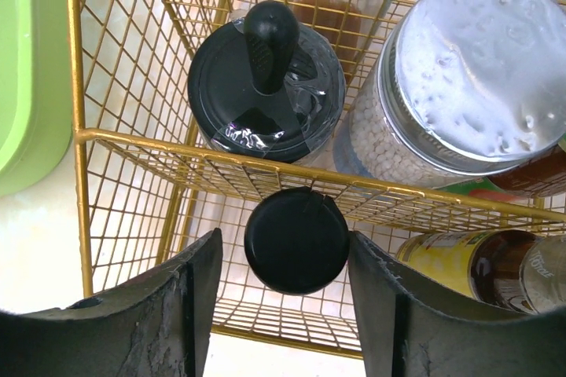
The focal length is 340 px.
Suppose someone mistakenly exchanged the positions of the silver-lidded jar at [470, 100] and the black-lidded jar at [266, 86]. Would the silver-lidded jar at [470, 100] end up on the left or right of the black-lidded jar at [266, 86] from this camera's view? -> left
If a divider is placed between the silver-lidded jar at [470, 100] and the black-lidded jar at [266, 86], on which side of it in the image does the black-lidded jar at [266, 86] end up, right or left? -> left
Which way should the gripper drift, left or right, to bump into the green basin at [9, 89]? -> left
